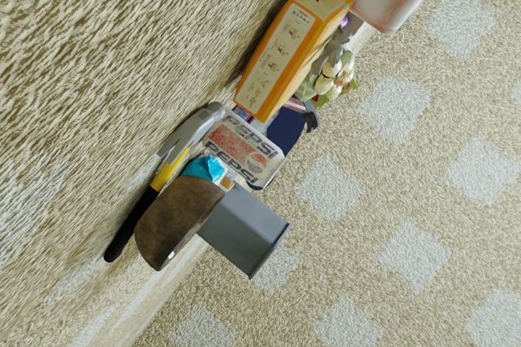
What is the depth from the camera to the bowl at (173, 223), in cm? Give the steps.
Edge pixels: (209, 180), (144, 260)
Actual span across the view ≈ 16.1 cm
Span in pixels = √((209 − 144)² + (260 − 180)²) = 103 px
Focal length ≈ 670 px
Distance = focal length × actual span ÷ span in pixels = 670 × 16.1 ÷ 103 = 104.7 cm
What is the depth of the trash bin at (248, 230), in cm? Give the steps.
Edge pixels: (215, 208), (272, 253)
Actual span across the view ≈ 15.3 cm
Span in pixels = √((272 − 215)² + (253 − 208)²) = 73 px
Distance = focal length × actual span ÷ span in pixels = 670 × 15.3 ÷ 73 = 140.4 cm
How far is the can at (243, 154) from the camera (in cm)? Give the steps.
Edge pixels: (213, 124), (275, 175)
Actual span across the view ≈ 13.6 cm
Span in pixels = √((275 − 213)² + (175 − 124)²) = 80 px
Distance = focal length × actual span ÷ span in pixels = 670 × 13.6 ÷ 80 = 113.9 cm
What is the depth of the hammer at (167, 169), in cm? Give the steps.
Edge pixels: (217, 102), (103, 256)
Actual span across the view ≈ 29.2 cm
Span in pixels = √((217 − 103)² + (256 − 102)²) = 192 px
Distance = focal length × actual span ÷ span in pixels = 670 × 29.2 ÷ 192 = 101.9 cm
